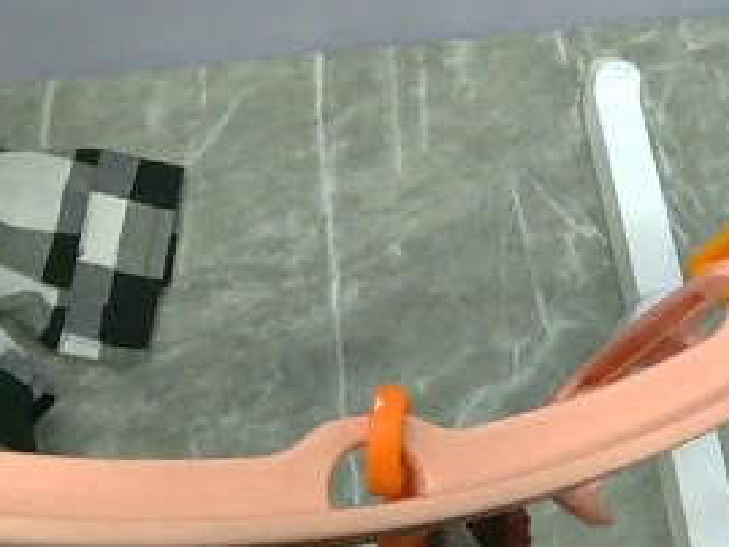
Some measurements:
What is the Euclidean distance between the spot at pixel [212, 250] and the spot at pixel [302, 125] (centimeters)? 9.8
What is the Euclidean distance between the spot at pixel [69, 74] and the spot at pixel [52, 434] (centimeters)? 20.3
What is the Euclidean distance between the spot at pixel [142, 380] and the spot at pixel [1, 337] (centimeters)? 7.0
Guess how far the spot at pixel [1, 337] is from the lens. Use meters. 0.464
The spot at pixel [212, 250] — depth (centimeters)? 55.1
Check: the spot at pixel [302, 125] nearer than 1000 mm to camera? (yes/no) yes
